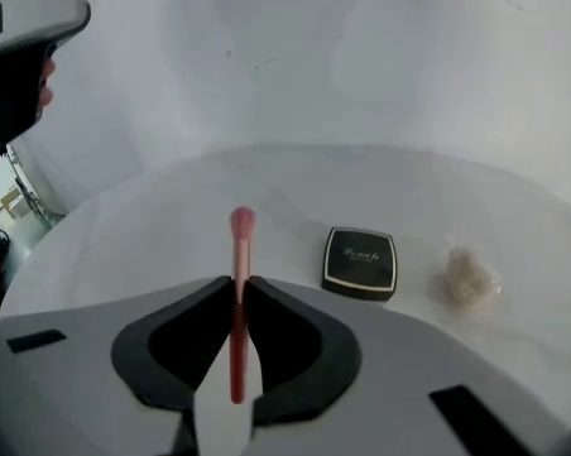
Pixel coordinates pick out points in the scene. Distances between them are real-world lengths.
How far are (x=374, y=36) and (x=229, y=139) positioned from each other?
0.377 metres

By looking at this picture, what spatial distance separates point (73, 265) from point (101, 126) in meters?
0.614

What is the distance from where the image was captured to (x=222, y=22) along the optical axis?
223 mm

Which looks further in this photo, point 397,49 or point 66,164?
point 66,164

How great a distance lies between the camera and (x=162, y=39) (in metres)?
0.244

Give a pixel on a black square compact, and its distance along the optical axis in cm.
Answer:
(361, 262), 18.9 cm

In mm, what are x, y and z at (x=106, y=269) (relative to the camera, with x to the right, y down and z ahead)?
(-253, 75, 209)

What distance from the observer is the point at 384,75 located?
0.269m

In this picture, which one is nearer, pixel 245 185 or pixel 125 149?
pixel 245 185

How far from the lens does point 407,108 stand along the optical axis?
0.303m

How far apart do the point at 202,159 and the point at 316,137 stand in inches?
11.11

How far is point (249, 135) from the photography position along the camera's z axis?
40.6 centimetres

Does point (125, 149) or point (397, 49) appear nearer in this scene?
point (397, 49)

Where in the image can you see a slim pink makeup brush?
(243, 235)

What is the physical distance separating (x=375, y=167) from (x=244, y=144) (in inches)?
11.59

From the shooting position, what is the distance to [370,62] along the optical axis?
258 mm

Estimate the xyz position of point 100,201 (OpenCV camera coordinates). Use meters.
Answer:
(-0.450, -0.045, 0.336)

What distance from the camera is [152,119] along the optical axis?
1.329 ft

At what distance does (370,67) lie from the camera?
0.264m

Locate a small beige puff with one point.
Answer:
(470, 276)
